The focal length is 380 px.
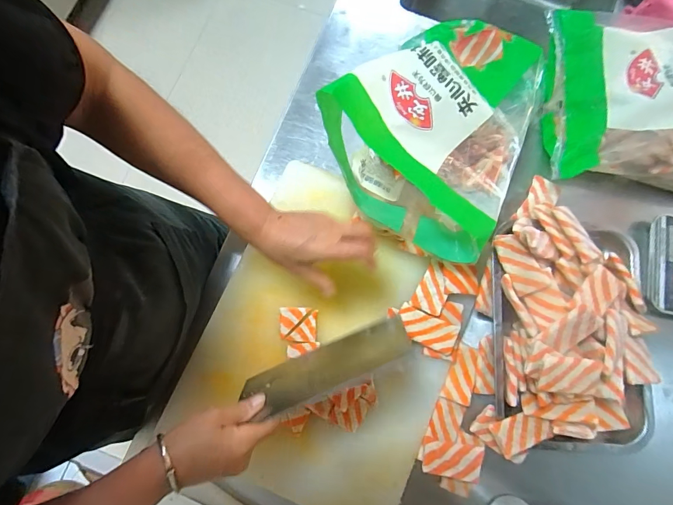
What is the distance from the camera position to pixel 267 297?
21.16 inches

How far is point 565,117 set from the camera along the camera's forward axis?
1.906 ft

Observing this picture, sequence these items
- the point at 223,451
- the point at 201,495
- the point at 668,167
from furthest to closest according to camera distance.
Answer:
the point at 668,167 → the point at 201,495 → the point at 223,451

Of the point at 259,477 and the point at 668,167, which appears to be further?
the point at 668,167

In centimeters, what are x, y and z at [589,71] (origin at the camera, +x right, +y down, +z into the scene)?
(37.3, -26.7, 57.5)

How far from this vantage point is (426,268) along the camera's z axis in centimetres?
53.1

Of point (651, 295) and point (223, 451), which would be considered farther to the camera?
point (651, 295)

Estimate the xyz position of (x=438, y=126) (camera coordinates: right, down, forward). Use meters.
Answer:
(0.131, -0.161, 0.493)

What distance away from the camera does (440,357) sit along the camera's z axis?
515mm

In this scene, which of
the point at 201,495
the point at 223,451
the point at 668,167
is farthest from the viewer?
the point at 668,167

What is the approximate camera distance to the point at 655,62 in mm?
551

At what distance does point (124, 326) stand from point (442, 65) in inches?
18.99

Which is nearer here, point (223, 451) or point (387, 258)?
point (223, 451)

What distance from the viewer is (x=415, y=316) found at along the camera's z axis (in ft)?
1.681

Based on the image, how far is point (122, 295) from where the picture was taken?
1.209 feet

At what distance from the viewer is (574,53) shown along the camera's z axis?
592 millimetres

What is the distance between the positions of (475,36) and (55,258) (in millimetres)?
565

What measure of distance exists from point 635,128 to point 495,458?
1.851 feet

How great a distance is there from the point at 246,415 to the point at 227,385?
10.8 centimetres

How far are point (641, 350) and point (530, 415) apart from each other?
0.167 meters

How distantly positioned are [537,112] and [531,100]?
0.239 feet

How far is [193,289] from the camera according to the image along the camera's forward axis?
0.479 meters

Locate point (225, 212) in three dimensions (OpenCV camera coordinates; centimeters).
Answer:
(-11.7, -4.2, 39.6)
